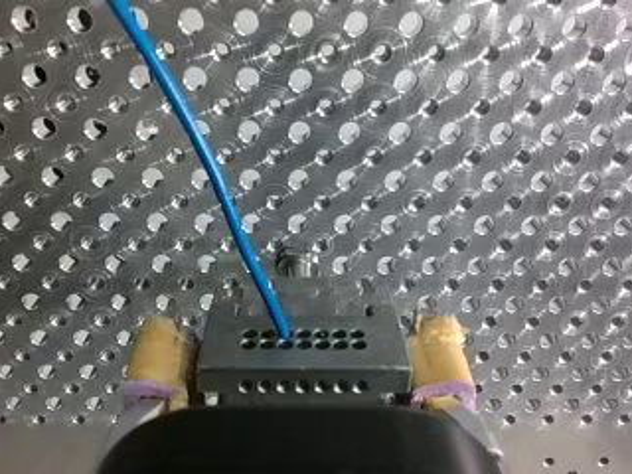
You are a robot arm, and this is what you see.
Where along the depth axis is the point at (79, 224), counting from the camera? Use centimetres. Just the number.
25
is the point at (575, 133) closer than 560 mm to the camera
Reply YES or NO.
YES
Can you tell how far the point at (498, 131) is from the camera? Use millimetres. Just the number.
245
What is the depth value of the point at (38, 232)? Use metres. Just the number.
0.25
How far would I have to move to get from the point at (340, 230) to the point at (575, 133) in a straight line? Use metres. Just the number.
0.10
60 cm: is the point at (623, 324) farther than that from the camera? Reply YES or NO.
NO
